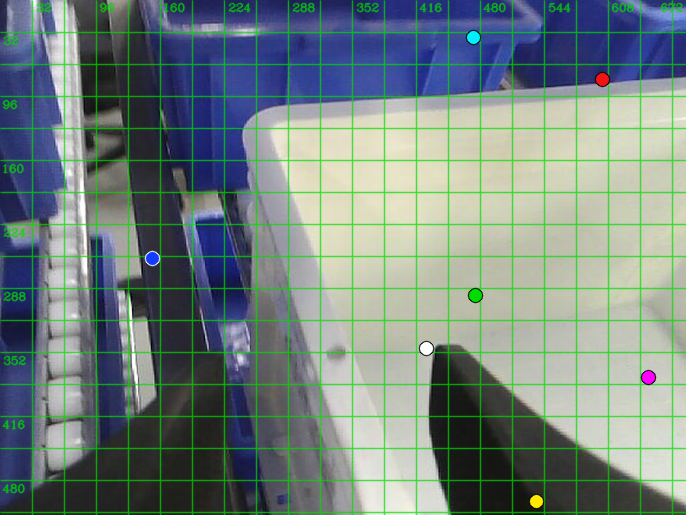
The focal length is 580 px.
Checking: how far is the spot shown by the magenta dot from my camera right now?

~45.2 cm

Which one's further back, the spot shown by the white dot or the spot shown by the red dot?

The spot shown by the red dot

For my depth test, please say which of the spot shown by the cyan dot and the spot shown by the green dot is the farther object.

The spot shown by the cyan dot

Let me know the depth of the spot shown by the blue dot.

~48.1 cm

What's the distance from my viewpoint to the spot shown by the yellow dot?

~7.0 cm

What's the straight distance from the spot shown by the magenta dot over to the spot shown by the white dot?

~16.8 cm

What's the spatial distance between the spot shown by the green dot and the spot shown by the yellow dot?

~36.1 cm

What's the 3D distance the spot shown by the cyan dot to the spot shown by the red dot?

~22.8 cm

